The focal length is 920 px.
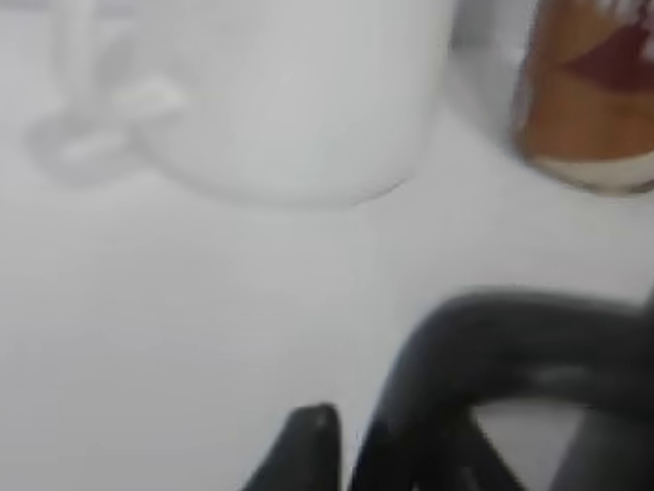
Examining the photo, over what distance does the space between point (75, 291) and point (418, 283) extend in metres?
0.08

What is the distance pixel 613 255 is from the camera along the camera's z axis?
0.25 meters

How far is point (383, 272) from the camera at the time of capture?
0.23 m

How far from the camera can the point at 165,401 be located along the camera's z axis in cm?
18.8

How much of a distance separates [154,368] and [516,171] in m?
0.14

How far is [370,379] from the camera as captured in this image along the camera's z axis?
19.8 cm

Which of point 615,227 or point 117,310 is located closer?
point 117,310

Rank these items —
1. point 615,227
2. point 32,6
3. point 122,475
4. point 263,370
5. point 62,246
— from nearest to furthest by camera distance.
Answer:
1. point 122,475
2. point 263,370
3. point 62,246
4. point 615,227
5. point 32,6

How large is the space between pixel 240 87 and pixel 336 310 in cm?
6.3

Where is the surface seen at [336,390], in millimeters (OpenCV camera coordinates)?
(2, 31, 195)

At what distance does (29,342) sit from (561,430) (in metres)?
0.11

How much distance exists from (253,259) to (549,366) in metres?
0.14

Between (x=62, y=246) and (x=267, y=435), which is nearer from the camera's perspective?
(x=267, y=435)

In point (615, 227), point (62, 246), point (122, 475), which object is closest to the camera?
point (122, 475)

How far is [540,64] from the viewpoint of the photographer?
10.83 inches

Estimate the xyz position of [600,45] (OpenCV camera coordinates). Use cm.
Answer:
(7.7, -5.6, 25.6)

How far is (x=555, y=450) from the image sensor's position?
186mm

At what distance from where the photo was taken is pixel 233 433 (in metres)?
0.18

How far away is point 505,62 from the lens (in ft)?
1.18

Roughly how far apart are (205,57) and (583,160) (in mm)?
118

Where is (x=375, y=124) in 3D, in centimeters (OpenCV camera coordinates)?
(1.3, -3.3, 24.8)

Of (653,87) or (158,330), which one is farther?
(653,87)

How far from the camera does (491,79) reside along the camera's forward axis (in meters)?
0.34
